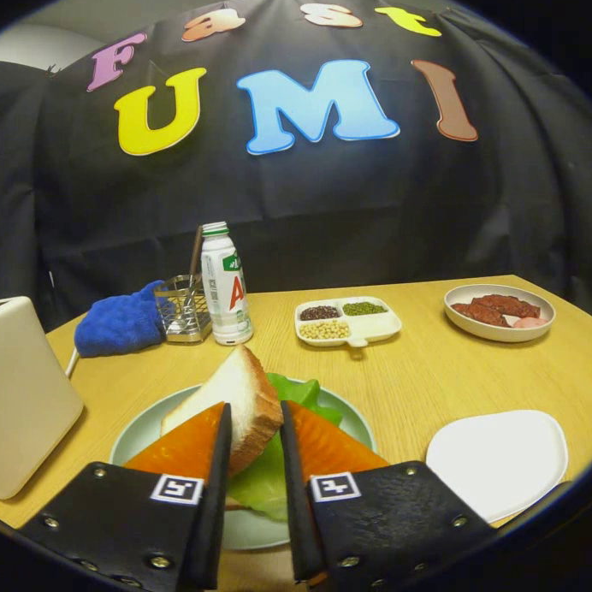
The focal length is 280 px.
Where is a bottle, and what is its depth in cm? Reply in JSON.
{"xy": [222, 268], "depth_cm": 40.4}
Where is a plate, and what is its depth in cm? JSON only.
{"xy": [469, 325], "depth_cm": 32.3}
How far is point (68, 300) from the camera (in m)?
0.93
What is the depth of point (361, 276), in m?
0.64
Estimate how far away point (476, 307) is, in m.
0.37
